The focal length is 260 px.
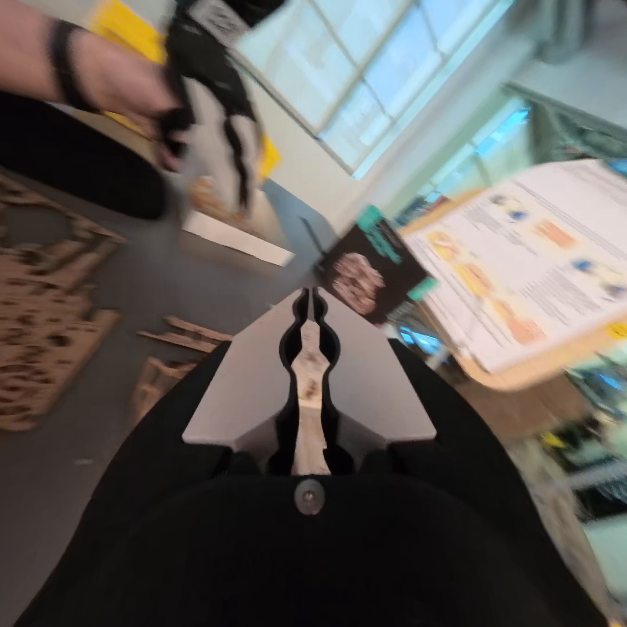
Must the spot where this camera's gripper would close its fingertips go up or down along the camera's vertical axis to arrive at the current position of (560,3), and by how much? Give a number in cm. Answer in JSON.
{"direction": "up", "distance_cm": 240.4}

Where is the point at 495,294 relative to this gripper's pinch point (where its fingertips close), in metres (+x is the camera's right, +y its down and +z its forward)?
(0.289, -0.017, 0.262)

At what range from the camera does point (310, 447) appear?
0.261 metres

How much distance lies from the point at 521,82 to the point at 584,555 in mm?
4744

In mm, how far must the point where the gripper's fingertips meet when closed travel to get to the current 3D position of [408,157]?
3703

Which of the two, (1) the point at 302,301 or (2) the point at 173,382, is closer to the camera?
(1) the point at 302,301

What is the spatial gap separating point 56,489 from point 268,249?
0.347m

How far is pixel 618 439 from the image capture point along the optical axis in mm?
3609

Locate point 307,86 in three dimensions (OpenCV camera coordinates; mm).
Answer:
(-60, -2154, 2491)

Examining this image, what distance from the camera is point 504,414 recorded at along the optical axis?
2239 mm

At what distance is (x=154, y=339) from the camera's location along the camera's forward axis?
222 millimetres

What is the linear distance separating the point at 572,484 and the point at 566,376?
165.5 cm

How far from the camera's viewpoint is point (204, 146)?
0.200 meters

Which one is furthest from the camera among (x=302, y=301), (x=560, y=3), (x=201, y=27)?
(x=560, y=3)

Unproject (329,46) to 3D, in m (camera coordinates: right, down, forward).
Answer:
(0.146, -2.369, 2.331)

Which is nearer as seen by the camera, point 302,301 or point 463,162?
point 302,301

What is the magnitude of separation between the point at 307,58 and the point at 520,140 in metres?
3.446

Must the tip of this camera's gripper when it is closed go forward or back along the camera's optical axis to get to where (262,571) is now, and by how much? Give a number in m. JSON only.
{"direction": "back", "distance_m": 0.112}

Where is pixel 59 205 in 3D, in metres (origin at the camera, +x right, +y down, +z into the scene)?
(-0.232, -0.099, 0.240)

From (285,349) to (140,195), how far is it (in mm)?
319

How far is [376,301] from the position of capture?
17.11 inches

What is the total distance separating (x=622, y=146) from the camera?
101.57 inches

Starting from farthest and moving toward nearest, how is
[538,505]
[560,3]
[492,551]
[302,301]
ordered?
[538,505] → [560,3] → [302,301] → [492,551]

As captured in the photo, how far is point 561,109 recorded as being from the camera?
238.8 cm

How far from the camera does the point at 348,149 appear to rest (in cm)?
310.3

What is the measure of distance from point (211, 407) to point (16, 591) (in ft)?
0.463

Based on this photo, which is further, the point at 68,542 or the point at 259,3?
the point at 259,3
